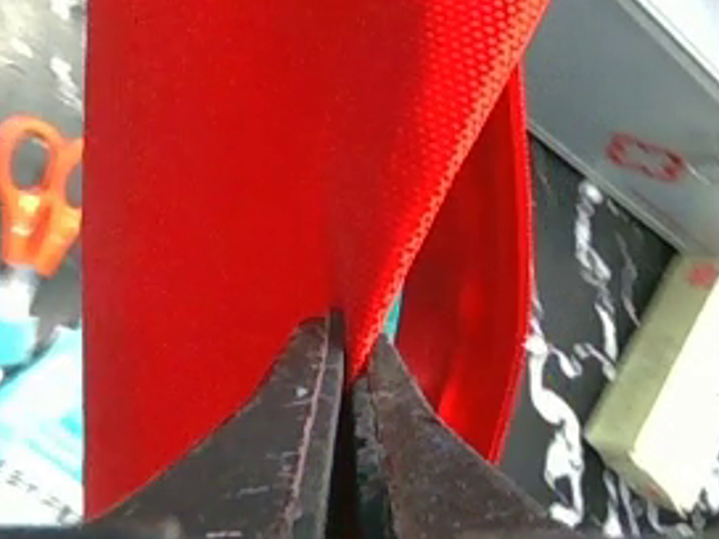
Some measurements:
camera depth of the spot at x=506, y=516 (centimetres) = 8.2
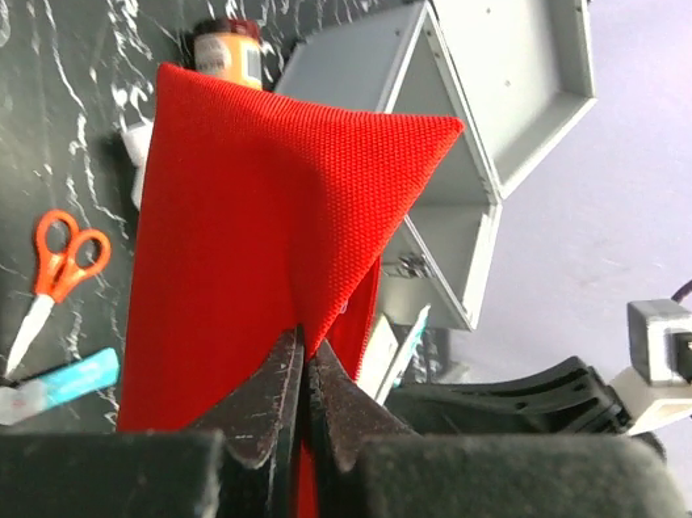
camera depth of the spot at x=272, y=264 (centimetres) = 14.6
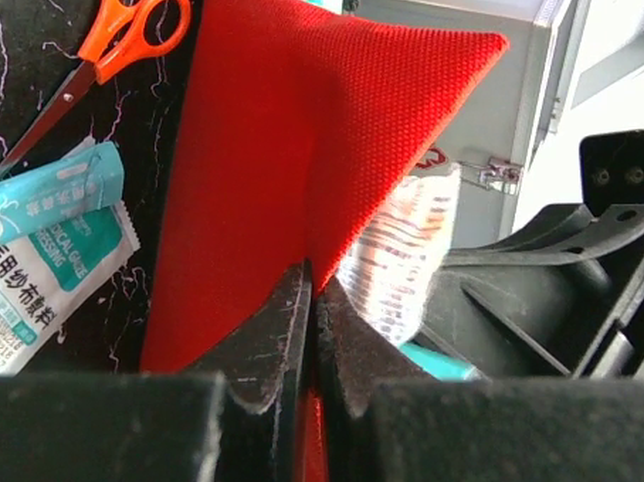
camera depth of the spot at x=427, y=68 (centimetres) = 12.5
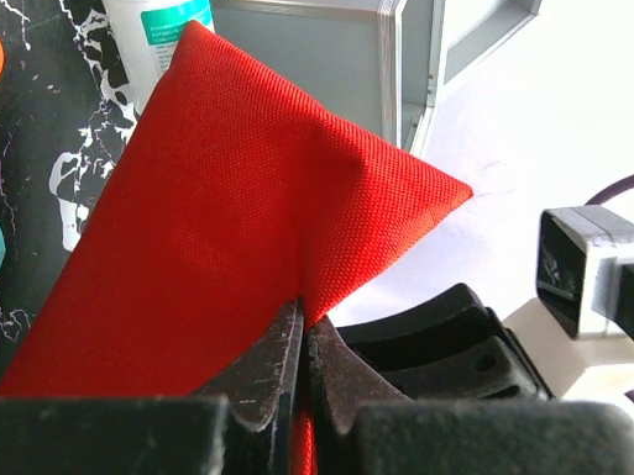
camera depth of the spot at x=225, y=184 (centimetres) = 15.7
